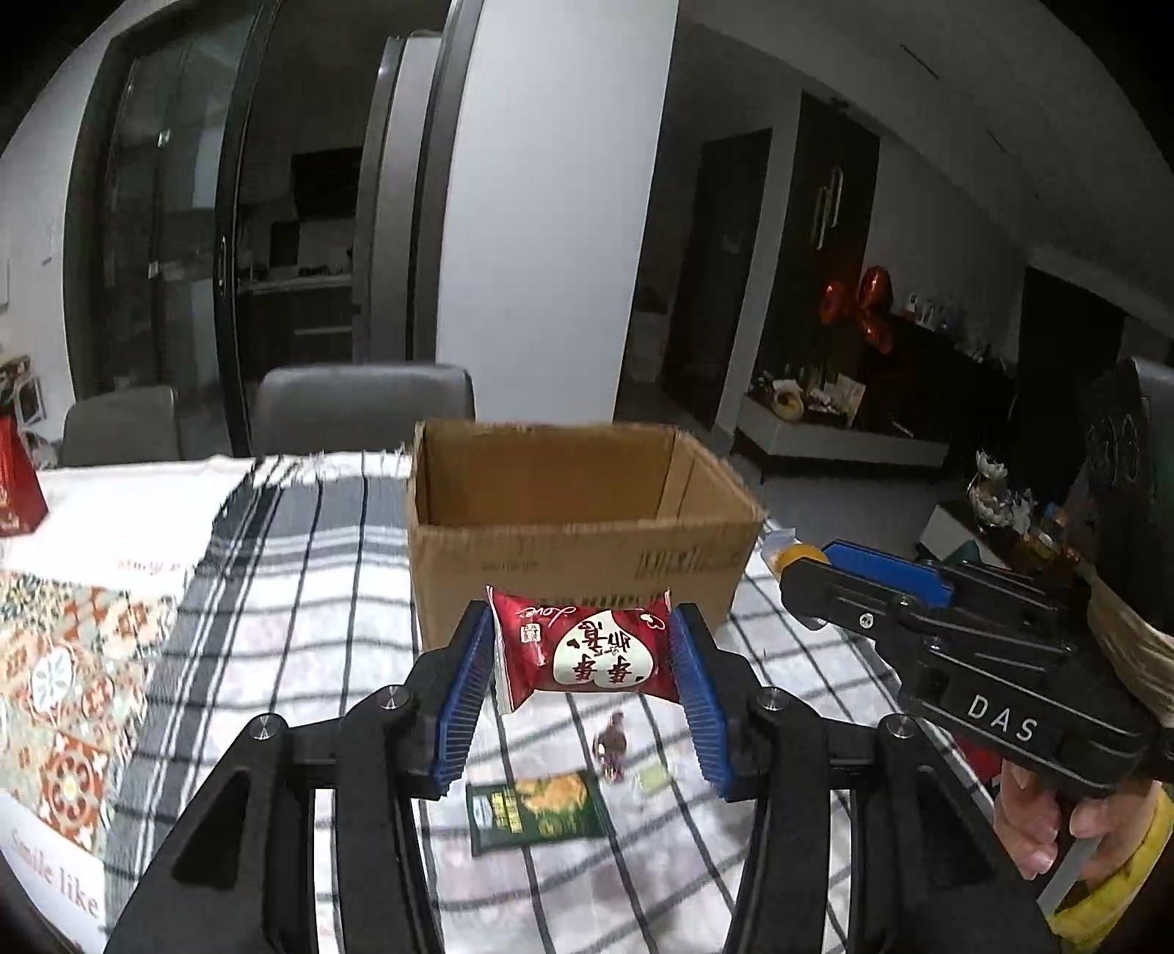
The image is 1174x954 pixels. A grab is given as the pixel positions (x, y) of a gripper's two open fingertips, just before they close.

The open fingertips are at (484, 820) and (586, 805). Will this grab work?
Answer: No

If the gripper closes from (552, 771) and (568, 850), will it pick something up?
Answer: Yes

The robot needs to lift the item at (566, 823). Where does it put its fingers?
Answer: [[523, 757], [547, 873]]

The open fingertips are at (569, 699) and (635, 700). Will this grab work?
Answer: No

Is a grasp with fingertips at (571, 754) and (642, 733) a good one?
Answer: Yes

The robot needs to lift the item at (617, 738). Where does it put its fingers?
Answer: [[577, 742], [637, 742]]

